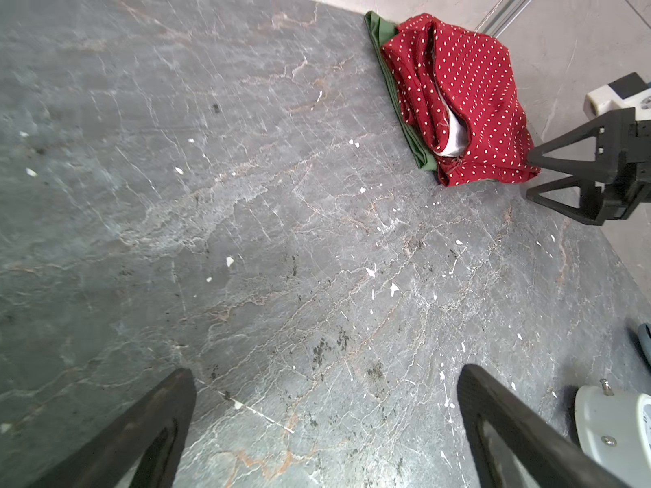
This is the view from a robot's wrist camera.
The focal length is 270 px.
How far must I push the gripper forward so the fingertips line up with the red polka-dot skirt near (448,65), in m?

0.307 metres.

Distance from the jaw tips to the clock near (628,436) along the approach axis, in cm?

Something like 6.8 centimetres.

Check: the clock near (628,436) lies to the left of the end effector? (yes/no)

No.

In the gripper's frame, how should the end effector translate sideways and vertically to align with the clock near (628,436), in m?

In the gripper's frame, pointing the fingers straight at the clock near (628,436) calls for a shift of 0.249 metres to the right and 0.154 metres down.

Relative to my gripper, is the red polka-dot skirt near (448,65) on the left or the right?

Right, no doubt.

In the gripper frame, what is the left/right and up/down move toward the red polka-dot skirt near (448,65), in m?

You'd move 0.143 metres to the right and 0.109 metres up.

